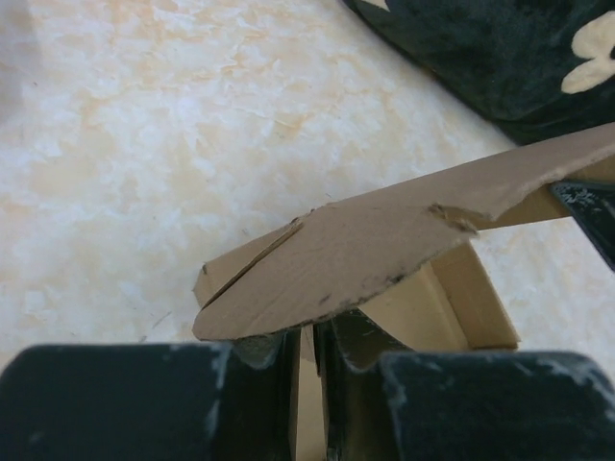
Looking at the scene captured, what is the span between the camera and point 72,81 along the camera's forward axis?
1.128 ft

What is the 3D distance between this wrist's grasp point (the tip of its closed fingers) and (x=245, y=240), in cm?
21.9

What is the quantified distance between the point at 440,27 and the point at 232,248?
0.361 meters

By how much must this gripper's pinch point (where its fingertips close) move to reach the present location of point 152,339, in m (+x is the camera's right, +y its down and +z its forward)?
(-0.129, 0.068, 0.150)

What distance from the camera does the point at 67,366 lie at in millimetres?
33

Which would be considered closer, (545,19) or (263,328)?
(263,328)

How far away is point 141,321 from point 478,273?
0.321 meters

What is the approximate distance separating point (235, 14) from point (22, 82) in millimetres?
242

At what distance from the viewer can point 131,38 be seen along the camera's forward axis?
15.07 inches

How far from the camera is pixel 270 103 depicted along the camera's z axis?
0.425m

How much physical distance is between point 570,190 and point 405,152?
23.1 cm

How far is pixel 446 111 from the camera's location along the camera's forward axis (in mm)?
547

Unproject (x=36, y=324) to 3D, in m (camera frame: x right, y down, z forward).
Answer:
(-0.203, 0.068, 0.272)

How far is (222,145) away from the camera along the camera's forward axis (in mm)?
383

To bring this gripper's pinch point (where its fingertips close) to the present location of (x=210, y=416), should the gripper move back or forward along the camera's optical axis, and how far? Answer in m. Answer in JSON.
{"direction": "back", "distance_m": 0.113}

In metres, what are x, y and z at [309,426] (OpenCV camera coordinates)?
(-0.002, 0.167, 0.318)

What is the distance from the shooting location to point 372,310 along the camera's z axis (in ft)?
1.226

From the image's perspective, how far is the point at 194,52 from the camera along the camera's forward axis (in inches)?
16.05

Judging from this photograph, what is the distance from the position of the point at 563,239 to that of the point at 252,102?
489mm

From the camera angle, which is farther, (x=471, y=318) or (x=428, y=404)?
(x=471, y=318)

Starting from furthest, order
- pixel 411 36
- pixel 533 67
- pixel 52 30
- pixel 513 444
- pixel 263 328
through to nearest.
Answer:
pixel 411 36 > pixel 533 67 > pixel 52 30 > pixel 263 328 > pixel 513 444

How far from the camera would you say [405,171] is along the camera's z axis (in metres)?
0.472

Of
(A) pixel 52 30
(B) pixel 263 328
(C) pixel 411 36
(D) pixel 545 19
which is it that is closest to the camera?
(B) pixel 263 328

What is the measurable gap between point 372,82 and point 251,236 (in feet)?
0.943

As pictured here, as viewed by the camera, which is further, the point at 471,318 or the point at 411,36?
the point at 411,36

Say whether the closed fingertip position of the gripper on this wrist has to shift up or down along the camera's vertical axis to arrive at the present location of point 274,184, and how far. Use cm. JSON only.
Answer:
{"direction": "up", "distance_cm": 6.7}

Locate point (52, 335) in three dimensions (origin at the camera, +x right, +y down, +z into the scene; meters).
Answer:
(-0.192, 0.077, 0.274)
